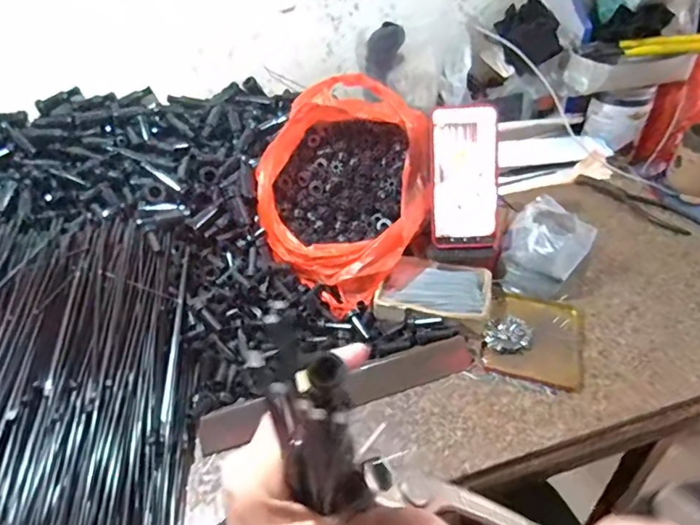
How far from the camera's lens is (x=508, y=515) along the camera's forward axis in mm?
235

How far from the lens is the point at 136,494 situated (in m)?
0.431

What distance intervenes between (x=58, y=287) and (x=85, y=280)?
2.6cm

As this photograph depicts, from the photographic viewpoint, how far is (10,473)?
39.5 cm

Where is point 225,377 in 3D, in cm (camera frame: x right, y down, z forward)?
(-12.9, 11.9, 51.9)

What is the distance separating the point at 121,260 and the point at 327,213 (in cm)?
25.0

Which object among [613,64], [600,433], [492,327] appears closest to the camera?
[600,433]

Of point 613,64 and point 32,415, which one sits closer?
point 32,415

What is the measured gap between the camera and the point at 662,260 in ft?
2.127

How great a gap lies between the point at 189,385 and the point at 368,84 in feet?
1.388

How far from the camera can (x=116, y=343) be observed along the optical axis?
0.490 metres

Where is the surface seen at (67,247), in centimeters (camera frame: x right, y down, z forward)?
(-32.4, -1.7, 57.3)

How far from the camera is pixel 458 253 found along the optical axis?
616mm

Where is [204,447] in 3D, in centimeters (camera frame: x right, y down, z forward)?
(-14.2, 18.0, 48.9)

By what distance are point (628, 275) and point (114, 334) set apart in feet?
1.974

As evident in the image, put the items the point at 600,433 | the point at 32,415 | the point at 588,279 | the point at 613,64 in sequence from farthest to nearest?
the point at 613,64
the point at 588,279
the point at 600,433
the point at 32,415

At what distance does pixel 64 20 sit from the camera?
71.0 cm

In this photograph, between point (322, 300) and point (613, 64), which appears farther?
point (613, 64)

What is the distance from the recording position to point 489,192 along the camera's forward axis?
589mm

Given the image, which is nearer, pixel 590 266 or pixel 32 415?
pixel 32 415

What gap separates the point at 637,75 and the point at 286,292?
64.7 centimetres

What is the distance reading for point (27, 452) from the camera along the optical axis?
0.409 m

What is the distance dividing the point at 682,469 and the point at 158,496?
1300 millimetres
